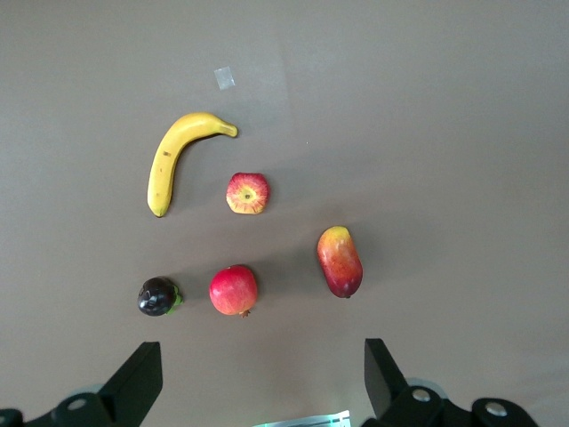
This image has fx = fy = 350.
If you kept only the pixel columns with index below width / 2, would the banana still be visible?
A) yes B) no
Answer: A
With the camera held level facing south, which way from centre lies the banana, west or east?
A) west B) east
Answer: B
